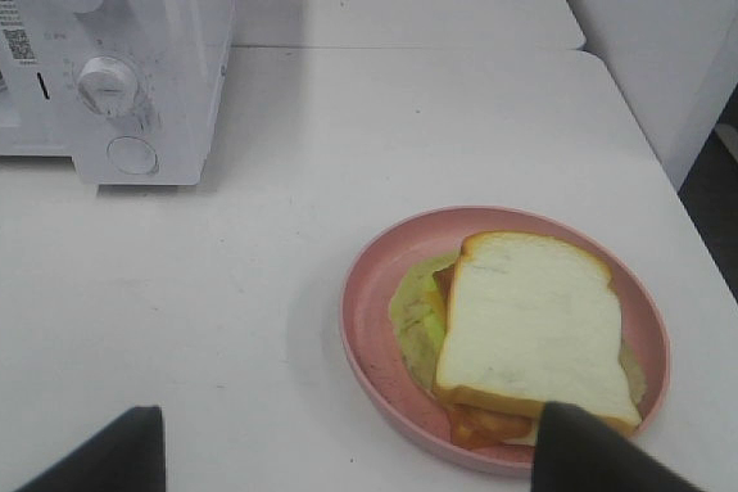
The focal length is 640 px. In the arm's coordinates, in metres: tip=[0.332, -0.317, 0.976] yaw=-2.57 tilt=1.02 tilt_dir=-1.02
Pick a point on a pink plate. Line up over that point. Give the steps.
Pink plate: pixel (370, 321)
Spot straight below the gripper: below the image
Offset right in the image ≈ 0.028 m
Offset up in the image ≈ 0.196 m
Image right, in the arm's axes = (cos(yaw), sin(yaw)) = (cos(-2.57), sin(-2.57)) = (-0.841, -0.541)
Image up, in the arm's axes = (-sin(yaw), cos(yaw)) = (0.541, -0.841)
Move = offset right × image right + offset up × image up = 0.028 × (-0.841, -0.541) + 0.196 × (0.541, -0.841) = (0.082, -0.180) m
Goal = tip + move = (0.332, -0.317) + (0.082, -0.180) = (0.414, -0.497) m
Length of the move = √(0.082² + (-0.180)²) = 0.198 m
Lined up before moving (within 0.02 m)? 0.198 ≥ 0.02, so no
